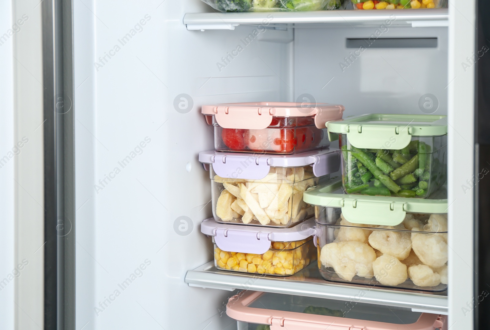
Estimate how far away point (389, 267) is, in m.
1.269
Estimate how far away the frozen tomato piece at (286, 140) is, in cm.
133.2
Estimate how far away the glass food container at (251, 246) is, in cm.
134.0
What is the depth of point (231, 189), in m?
1.350
